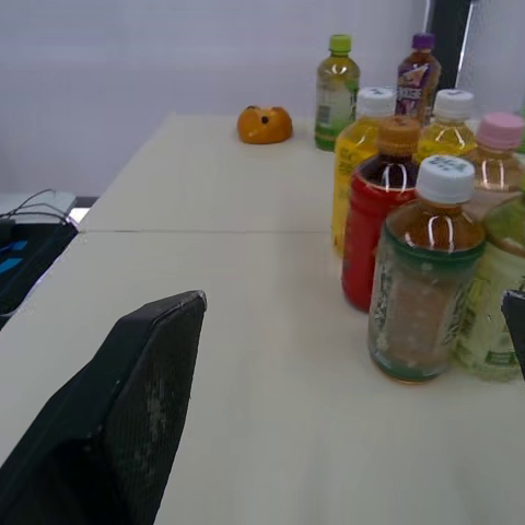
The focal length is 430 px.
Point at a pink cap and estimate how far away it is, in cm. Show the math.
Pixel: (502, 130)
Endpoints: (477, 131), (524, 131)
Apparent span = 524 - 477 = 47 px
Actual span: about 3.0 cm
Depth = focal length * actual span / apparent span = 430 * 3.0 / 47 = 27.4 cm
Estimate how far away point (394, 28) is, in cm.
83.2
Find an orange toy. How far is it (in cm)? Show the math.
Pixel: (261, 125)
Endpoints: (237, 125), (291, 125)
Apparent span = 291 - 237 = 54 px
Actual span: about 8.2 cm
Depth = focal length * actual span / apparent span = 430 * 8.2 / 54 = 65.3 cm
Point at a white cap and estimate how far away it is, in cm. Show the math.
Pixel: (445, 177)
Endpoints: (418, 174), (474, 185)
Apparent span = sqrt((474 - 418)^2 + (185 - 174)^2) = 57 px
Actual span: about 3.0 cm
Depth = focal length * actual span / apparent span = 430 * 3.0 / 57 = 22.6 cm
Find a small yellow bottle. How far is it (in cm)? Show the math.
Pixel: (356, 147)
Endpoints: (331, 220), (379, 87)
Apparent span = sqrt((379 - 331)^2 + (220 - 87)^2) = 141 px
Actual span: about 12.4 cm
Depth = focal length * actual span / apparent span = 430 * 12.4 / 141 = 37.8 cm
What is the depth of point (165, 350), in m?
0.076
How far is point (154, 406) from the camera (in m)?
0.071
